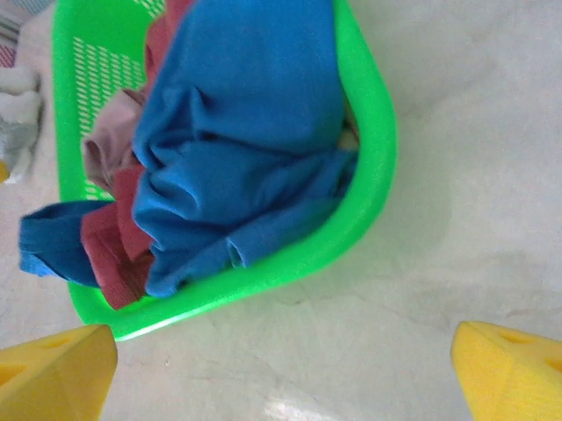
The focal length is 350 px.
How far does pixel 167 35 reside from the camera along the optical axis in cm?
30.6

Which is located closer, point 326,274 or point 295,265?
point 295,265

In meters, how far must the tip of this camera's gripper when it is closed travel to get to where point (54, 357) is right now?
0.053

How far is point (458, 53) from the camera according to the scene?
0.224 metres

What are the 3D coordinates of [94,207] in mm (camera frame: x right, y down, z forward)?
(-144, -3, 271)

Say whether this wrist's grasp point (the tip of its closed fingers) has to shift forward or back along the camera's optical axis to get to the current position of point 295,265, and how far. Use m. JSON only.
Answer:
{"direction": "forward", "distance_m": 0.068}

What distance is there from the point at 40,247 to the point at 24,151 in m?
0.411

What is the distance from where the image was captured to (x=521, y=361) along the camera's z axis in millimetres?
67

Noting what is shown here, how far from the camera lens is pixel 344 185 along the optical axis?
0.707ft

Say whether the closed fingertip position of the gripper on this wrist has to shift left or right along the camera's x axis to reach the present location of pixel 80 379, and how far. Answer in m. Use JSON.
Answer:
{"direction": "left", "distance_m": 0.047}

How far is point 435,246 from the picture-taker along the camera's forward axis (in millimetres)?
217

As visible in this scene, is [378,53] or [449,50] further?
[378,53]

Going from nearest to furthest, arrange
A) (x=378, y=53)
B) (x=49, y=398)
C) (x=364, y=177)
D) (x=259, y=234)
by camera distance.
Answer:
1. (x=49, y=398)
2. (x=364, y=177)
3. (x=259, y=234)
4. (x=378, y=53)

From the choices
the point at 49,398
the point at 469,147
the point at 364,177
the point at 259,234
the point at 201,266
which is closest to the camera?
the point at 49,398

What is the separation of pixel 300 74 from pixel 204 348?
0.816ft

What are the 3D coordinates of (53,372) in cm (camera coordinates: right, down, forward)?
(-4.6, 3.3, 7.0)

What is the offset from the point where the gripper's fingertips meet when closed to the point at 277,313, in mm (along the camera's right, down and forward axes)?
(-1, 46, 180)

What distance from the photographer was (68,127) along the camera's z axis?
1.017 feet

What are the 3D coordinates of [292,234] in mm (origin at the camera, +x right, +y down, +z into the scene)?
(8, 12, 175)

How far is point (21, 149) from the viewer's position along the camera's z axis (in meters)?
0.550

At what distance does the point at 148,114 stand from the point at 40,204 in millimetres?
423

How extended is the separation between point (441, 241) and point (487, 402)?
0.150 m

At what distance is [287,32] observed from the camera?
17.1cm

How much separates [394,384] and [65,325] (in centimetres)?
41.7

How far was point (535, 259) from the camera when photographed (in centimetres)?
18.8

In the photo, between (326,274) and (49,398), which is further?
(326,274)
